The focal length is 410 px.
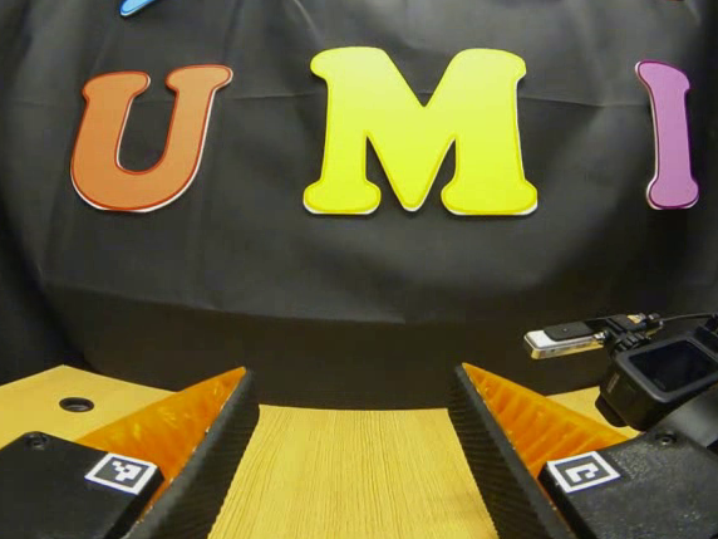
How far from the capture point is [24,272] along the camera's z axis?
0.516 meters

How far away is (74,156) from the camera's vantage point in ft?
1.728

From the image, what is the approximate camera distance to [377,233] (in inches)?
22.31

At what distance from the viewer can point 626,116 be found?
523 mm

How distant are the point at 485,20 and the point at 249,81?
1.389 feet

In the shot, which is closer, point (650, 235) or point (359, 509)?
point (359, 509)

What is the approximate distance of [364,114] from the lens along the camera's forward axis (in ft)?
1.817

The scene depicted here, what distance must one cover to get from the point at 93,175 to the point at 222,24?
1.216 feet

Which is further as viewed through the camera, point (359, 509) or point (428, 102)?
point (428, 102)

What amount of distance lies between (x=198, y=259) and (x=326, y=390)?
285 millimetres

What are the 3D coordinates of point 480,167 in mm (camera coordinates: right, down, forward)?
(180, -167, 555)

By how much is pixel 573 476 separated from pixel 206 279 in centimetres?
54.8

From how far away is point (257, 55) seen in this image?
1.814ft

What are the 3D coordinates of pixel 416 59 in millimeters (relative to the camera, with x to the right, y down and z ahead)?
(91, -370, 545)

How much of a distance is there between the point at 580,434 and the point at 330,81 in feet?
1.985

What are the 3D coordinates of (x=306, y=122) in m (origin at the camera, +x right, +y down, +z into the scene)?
(-0.079, -0.248, 0.559)

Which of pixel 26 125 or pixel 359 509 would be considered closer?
pixel 359 509

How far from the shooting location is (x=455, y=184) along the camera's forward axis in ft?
1.835

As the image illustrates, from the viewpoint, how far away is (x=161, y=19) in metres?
0.535

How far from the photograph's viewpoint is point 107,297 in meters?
0.534

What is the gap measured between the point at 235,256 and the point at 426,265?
10.70 inches
